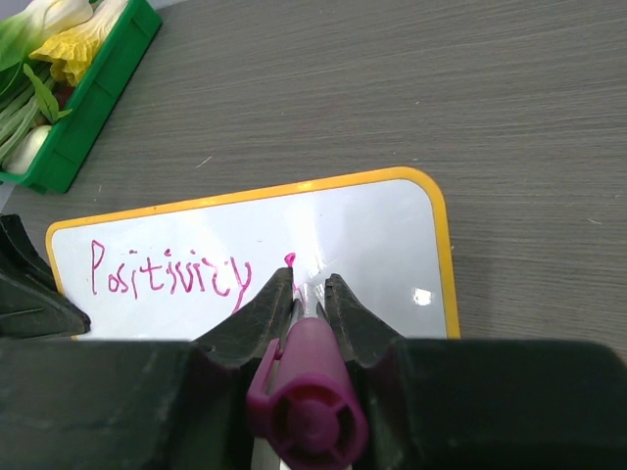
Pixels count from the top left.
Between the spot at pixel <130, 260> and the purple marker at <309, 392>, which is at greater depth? The spot at pixel <130, 260> is further away.
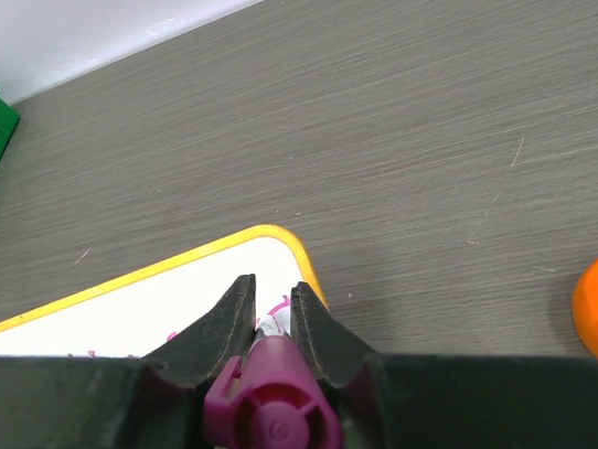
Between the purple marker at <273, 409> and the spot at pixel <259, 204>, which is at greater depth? The spot at pixel <259, 204> is further away.
